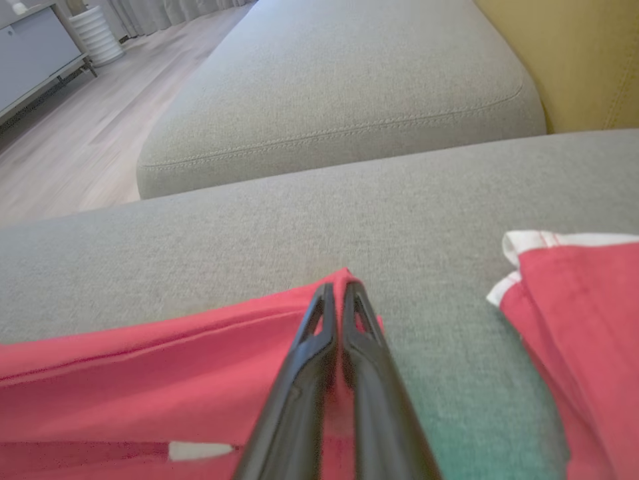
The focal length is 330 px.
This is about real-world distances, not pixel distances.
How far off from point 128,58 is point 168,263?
3.174 metres

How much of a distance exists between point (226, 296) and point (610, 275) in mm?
173

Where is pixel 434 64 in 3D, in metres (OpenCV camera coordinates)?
(0.137, -0.207, 0.394)

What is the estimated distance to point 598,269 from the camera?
112 mm

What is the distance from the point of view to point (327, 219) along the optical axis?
21.6 centimetres

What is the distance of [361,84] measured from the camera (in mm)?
401

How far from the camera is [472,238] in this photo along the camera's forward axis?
0.175 m

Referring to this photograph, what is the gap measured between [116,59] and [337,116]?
3198 mm

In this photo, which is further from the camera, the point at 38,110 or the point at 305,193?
the point at 38,110

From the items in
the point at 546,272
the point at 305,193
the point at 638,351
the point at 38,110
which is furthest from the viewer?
the point at 38,110

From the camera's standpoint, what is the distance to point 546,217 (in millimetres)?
176

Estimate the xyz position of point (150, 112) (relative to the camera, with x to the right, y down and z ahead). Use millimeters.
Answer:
(-813, -613, 1655)

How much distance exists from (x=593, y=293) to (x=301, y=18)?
2.228ft

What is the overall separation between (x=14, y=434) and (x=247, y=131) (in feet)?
1.187

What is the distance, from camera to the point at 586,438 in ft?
0.284

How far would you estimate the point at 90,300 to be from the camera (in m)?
0.210

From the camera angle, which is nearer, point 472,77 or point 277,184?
point 277,184

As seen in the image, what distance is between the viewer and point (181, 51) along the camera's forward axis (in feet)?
7.765

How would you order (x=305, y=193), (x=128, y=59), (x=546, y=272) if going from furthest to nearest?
(x=128, y=59) → (x=305, y=193) → (x=546, y=272)

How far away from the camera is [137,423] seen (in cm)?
12.0

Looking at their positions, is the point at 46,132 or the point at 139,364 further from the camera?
the point at 46,132

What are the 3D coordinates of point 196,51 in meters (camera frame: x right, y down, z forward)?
(-0.804, -1.236, 2.261)

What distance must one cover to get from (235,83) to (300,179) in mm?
291
